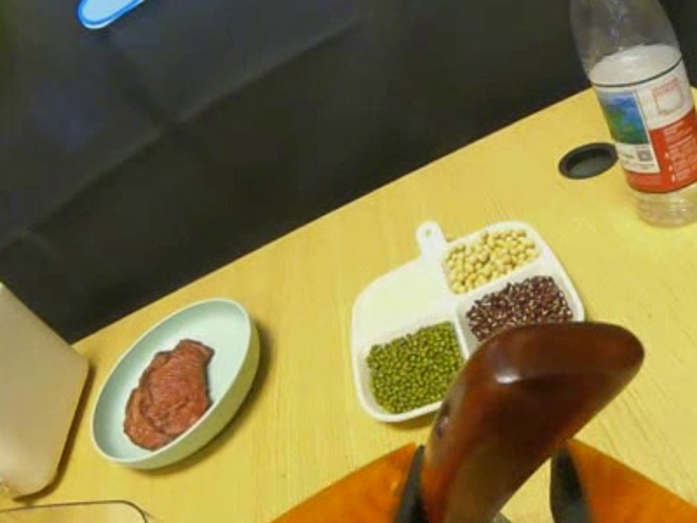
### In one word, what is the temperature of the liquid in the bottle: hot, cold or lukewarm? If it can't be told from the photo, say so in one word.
Unknown

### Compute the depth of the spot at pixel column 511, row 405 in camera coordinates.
8.2 centimetres

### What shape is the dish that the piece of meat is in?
Round and shallow

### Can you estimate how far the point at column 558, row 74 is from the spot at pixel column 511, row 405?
63.2 centimetres

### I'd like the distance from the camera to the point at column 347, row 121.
65.3 centimetres

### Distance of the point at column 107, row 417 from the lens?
49.8 centimetres

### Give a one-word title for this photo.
Ingredients

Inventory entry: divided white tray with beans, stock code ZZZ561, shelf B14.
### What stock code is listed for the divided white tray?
Stock code ZZZ561

